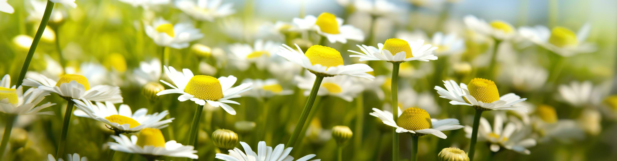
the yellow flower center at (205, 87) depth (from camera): 0.11 m.
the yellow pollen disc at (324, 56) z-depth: 0.11 m.
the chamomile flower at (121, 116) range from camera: 0.11 m.
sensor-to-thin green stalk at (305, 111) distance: 0.11 m.
